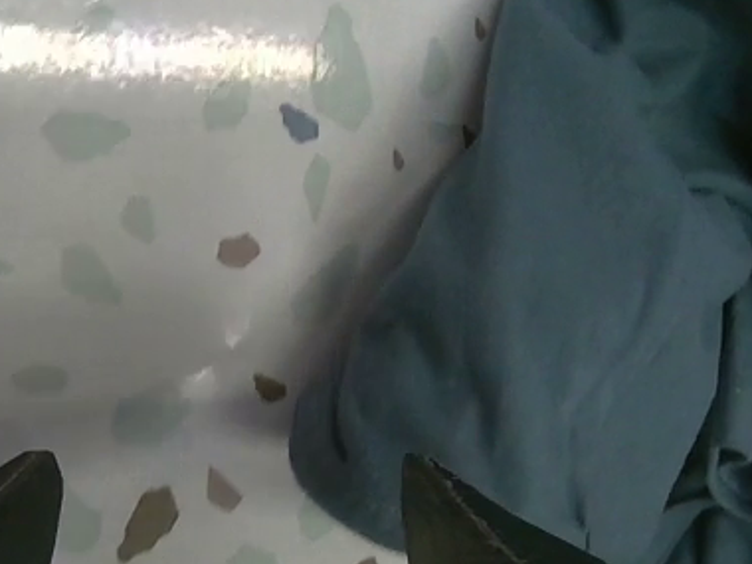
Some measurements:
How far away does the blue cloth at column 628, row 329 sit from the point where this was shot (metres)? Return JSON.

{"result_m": 0.167}

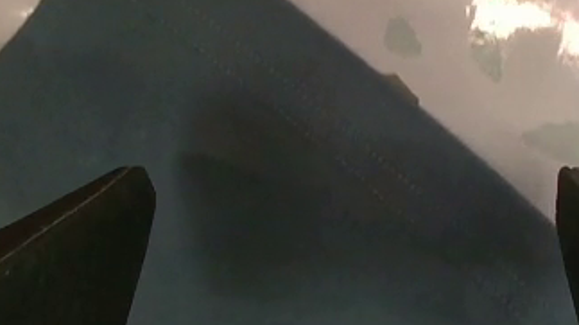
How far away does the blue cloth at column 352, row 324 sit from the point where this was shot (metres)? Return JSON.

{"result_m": 0.170}

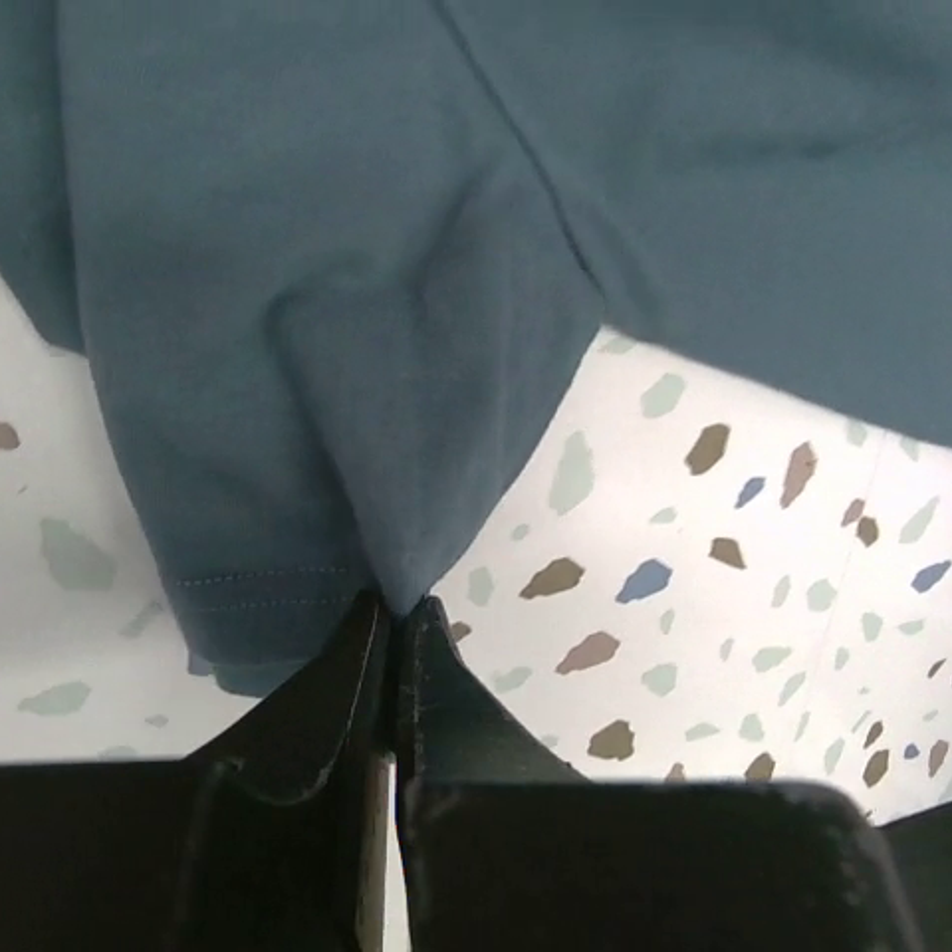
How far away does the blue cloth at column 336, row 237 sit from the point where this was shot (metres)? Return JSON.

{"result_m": 0.157}

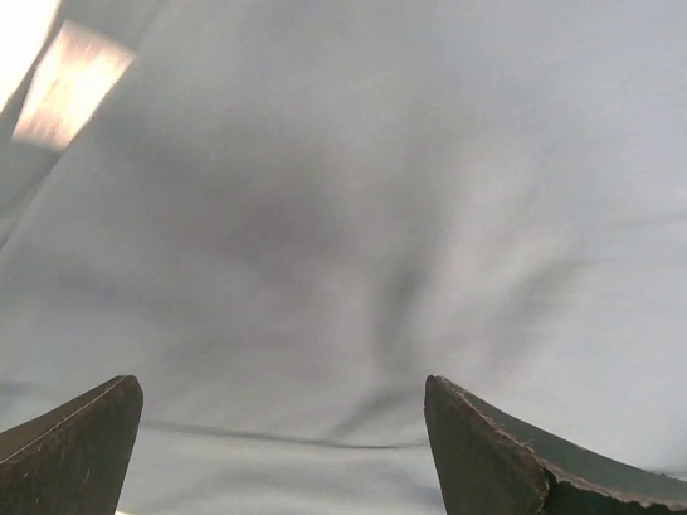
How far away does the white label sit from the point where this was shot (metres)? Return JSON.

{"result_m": 0.151}

